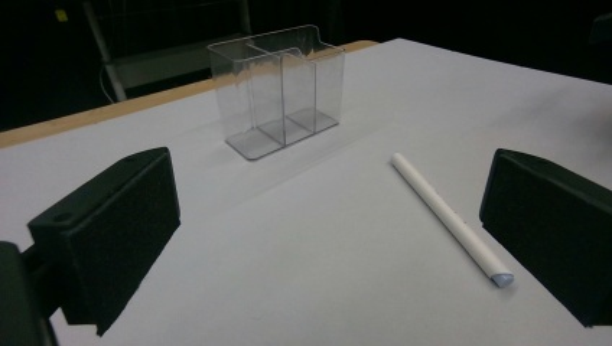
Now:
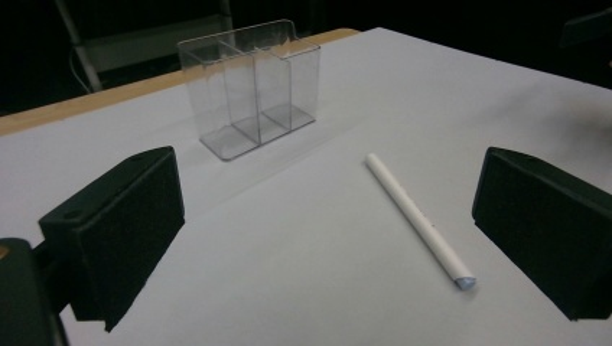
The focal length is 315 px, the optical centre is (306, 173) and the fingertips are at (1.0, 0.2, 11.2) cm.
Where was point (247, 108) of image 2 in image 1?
[273, 112]
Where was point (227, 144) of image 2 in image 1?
[252, 145]
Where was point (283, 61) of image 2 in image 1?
[309, 62]
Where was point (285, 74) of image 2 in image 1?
[310, 77]
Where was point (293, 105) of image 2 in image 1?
[317, 109]
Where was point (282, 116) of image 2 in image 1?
[306, 119]
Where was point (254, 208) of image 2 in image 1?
[279, 205]
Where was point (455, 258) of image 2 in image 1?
[490, 255]
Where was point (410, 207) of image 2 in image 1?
[440, 204]
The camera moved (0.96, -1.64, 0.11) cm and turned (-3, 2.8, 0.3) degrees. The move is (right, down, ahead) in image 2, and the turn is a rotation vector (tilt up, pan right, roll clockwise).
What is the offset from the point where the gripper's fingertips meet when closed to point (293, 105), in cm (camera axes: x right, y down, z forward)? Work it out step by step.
Match in image 1: (317, 109)
Lens distortion: small, but the shift is too small to rely on once the turn is undone
Estimated depth ≈ 33.5 cm
Right of the camera = (x - centre x) × depth / focal length = (293 - 306) × 33.5 / 315 = -1.4 cm
Down from the camera = (y - centre y) × depth / focal length = (105 - 173) × 33.5 / 315 = -7.2 cm
Offset = (right, down, depth) - fingertips = (-1.4, -7.2, 33.5) - (1.0, 0.2, 11.2) = (-2.4, -7.4, 22.3) cm
Between the fingers? no
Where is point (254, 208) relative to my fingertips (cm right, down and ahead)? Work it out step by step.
Match in image 1: (279, 205)
Lens distortion: small
With the camera's turn undone = (279, 205) rotated by (3, -2.8, -0.3) degrees = (264, 189)
Parallax in y = 189 - 208 = -19 px
Pixels from centre = 189 - 173 = 16 px
Depth = (focal length × move down - pixels from centre × move ahead) / parallax = (315 × (-1.64) - 16 × 0.11) / (-19) = (-516.6 - 1.76) / (-19) = -518.36 / (-19) = 27.3 cm
Right of the camera = (x - centre x) × depth / focal length = (254 - 306) × 27.3 / 315 = -4.5 cm
Down from the camera = (y - centre y) × depth / focal length = (208 - 173) × 27.3 / 315 = 3.0 cm
Offset = (right, down, depth) - fingertips = (-4.5, 3.0, 27.3) - (1.0, 0.2, 11.2) = (-5.5, 2.8, 16.1) cm
Between the fingers? no
